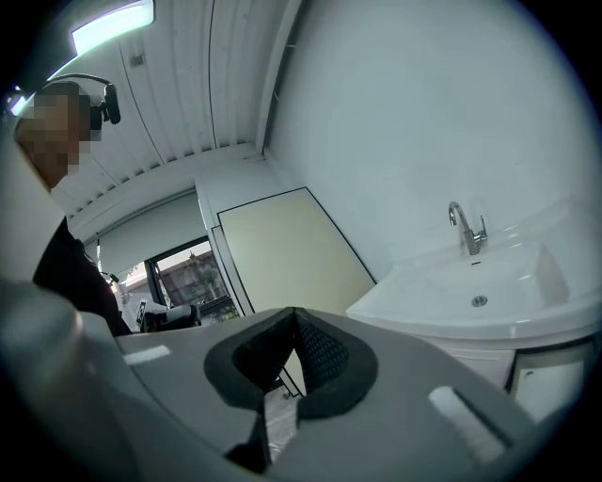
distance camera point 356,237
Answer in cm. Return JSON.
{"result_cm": 116.3}
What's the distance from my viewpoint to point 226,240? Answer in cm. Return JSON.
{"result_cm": 106.8}
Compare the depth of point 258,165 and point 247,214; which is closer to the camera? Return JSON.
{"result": "point 247,214"}
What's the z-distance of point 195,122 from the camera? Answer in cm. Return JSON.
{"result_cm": 118.5}
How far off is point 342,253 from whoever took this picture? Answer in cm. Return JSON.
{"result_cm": 118.8}
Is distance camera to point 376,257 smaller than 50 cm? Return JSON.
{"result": false}
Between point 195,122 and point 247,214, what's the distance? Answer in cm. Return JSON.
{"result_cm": 139.0}
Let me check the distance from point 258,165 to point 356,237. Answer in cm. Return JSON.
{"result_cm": 171.0}
